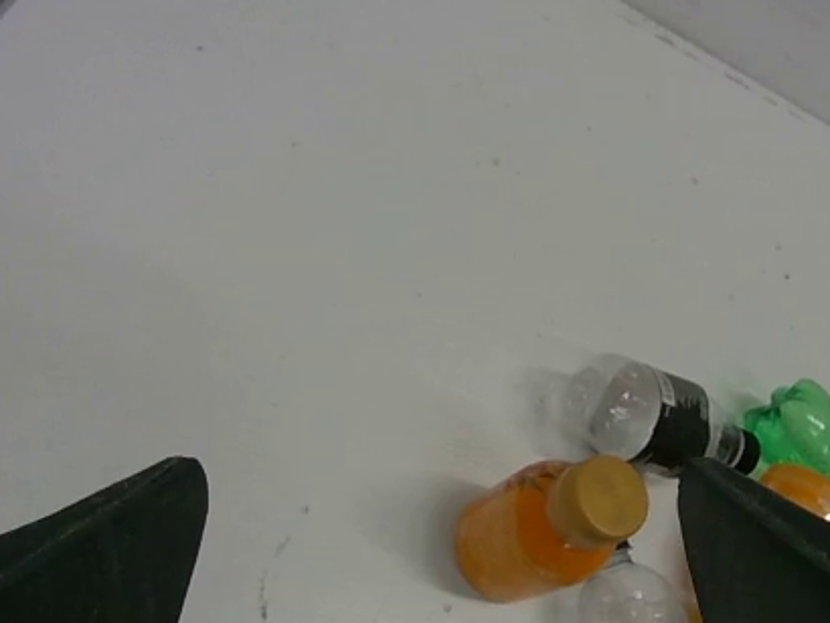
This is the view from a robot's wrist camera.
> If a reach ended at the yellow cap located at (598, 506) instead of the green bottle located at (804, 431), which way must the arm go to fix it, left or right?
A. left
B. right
B. right
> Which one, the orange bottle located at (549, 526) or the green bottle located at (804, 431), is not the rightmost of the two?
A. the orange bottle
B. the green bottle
A. the orange bottle
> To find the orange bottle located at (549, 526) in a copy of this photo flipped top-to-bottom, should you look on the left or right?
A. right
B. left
A. right
